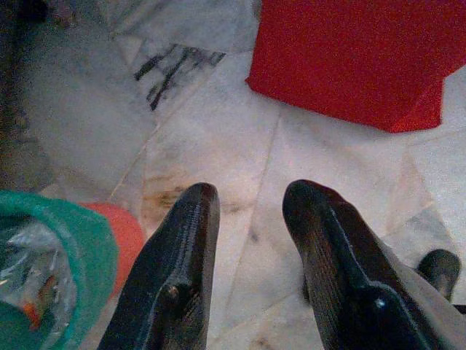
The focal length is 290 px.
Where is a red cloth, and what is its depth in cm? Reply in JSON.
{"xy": [369, 62], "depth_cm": 44.5}
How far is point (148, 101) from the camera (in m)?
0.678
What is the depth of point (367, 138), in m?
0.605
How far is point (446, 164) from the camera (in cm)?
58.4
